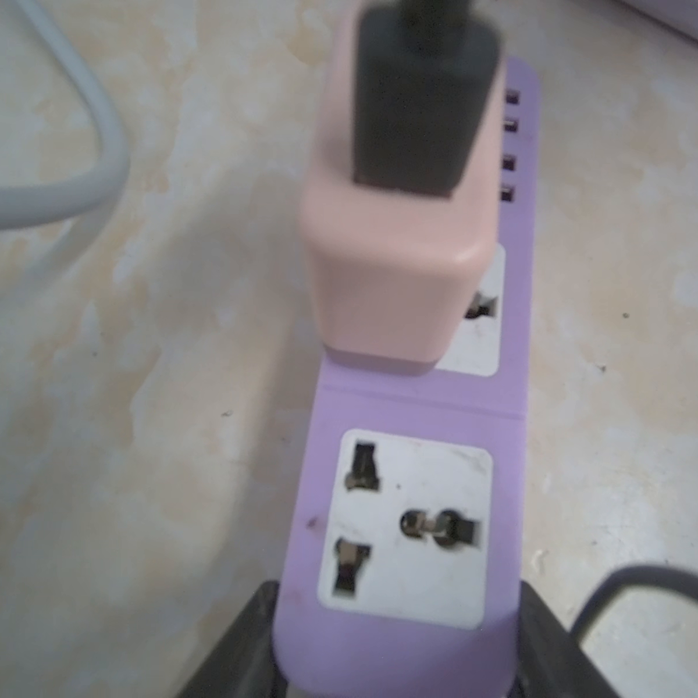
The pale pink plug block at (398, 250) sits 7.6 centimeters from the gripper's fingertips.
